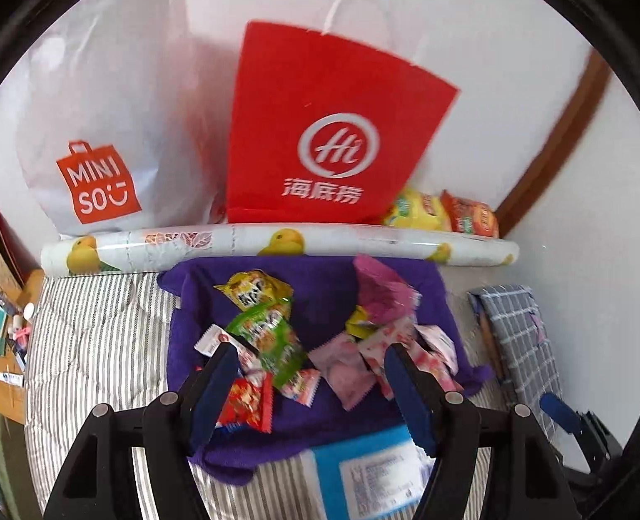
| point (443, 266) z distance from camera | 0.437 m |
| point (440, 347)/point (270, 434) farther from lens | Point (440, 347) |
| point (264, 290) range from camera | 0.244 m |
